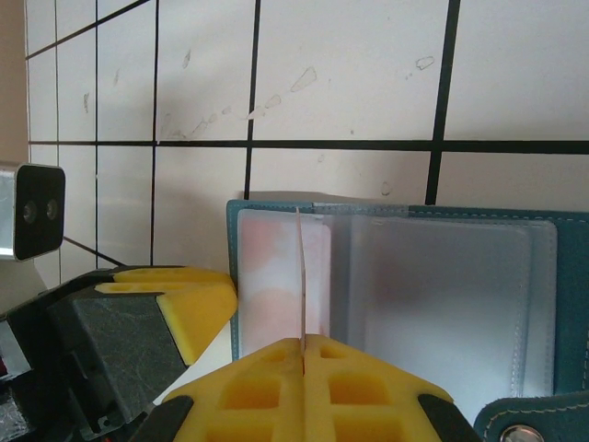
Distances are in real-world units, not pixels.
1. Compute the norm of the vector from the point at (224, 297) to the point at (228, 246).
1.3 in
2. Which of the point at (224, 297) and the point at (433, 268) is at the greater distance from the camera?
The point at (224, 297)
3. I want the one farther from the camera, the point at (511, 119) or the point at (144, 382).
The point at (144, 382)
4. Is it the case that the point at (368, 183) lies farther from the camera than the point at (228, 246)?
No
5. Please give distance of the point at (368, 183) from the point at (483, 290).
2.3 in
